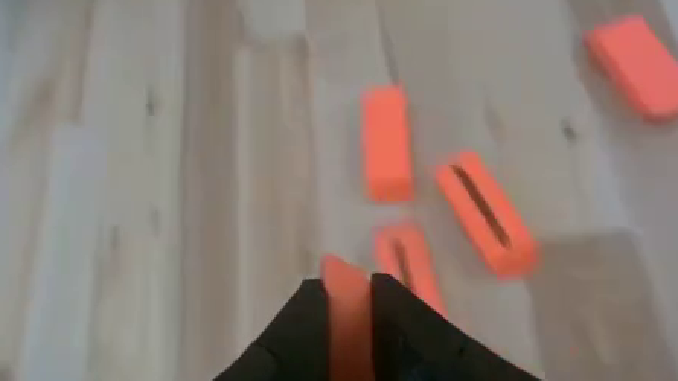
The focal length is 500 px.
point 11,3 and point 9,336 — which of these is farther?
point 11,3

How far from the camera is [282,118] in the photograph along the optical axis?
27.9 cm

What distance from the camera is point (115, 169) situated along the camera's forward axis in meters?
0.292

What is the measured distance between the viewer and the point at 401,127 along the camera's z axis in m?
0.248

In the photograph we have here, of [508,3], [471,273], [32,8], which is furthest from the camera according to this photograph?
[32,8]

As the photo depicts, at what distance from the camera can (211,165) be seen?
0.911 feet

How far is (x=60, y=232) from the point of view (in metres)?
0.284

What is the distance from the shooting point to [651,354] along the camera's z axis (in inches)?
7.78

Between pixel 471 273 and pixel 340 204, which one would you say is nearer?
pixel 471 273

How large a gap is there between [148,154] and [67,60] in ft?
0.377

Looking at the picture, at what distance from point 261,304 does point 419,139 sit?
11.5cm

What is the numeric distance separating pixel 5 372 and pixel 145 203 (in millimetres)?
121

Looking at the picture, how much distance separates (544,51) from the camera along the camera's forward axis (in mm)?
259

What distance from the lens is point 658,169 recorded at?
8.83 inches

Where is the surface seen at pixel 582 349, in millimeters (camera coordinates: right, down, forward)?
(98, 65, 203)

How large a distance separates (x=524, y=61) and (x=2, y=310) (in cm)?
32.1

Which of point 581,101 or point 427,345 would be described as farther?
point 581,101

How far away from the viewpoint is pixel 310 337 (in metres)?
0.073

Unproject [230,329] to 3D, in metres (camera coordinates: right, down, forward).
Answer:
(-0.054, 0.069, 0.238)

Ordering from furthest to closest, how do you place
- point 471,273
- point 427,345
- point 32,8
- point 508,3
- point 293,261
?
point 32,8 → point 508,3 → point 293,261 → point 471,273 → point 427,345

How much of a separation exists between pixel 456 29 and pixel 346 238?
13.0cm

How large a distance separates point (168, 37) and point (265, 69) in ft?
0.265

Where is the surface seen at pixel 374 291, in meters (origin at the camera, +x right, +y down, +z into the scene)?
(0.007, 0.020, 0.096)
